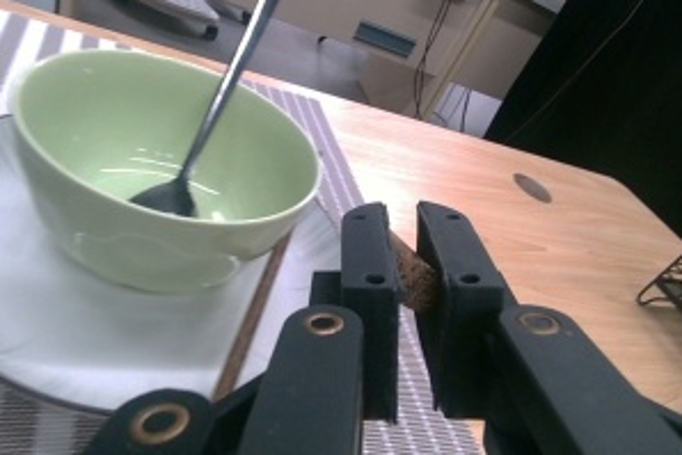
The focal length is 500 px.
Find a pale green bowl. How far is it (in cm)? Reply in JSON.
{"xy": [108, 104], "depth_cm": 22.9}
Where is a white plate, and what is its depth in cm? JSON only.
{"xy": [92, 341], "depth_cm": 18.8}
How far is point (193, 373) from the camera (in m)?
0.196
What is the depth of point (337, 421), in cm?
5.2
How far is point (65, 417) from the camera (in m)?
0.170
